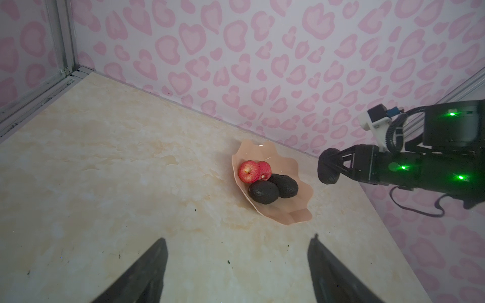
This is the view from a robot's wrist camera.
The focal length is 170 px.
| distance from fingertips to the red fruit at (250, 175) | 13.0 in |
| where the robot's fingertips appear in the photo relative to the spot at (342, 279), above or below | above |
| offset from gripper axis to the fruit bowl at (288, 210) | 5.6 in right, 9.6 in down |
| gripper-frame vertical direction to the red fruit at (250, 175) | down |
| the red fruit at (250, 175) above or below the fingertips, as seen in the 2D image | above |
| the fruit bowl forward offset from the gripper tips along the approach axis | 10.7 in |
